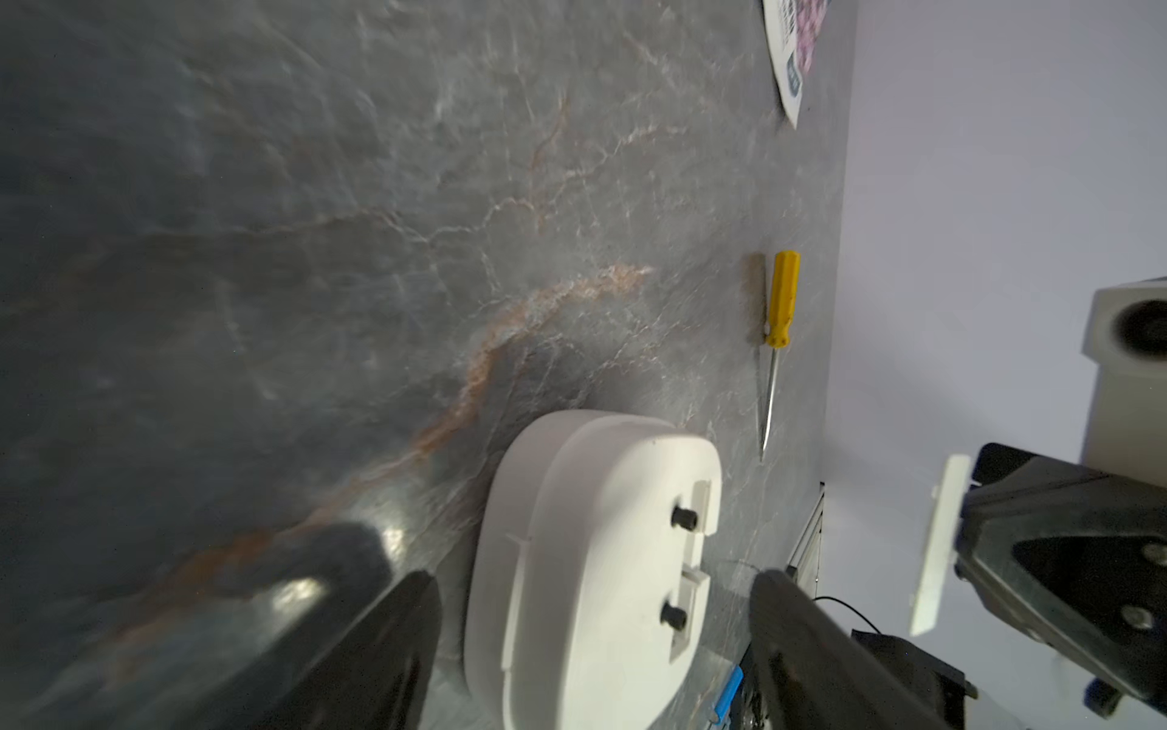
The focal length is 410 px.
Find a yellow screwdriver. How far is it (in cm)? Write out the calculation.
Pixel: (784, 290)
Edge pixels: (761, 457), (789, 250)
Size in the image = sqrt((789 - 761)^2 + (457 - 250)^2) = 209 px
Real size ≈ 15.6 cm
Depth = focal length * real size / size in the image = 410 * 15.6 / 209 = 30.6 cm
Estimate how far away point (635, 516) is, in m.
0.112
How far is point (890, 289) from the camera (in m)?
0.547
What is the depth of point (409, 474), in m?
0.102
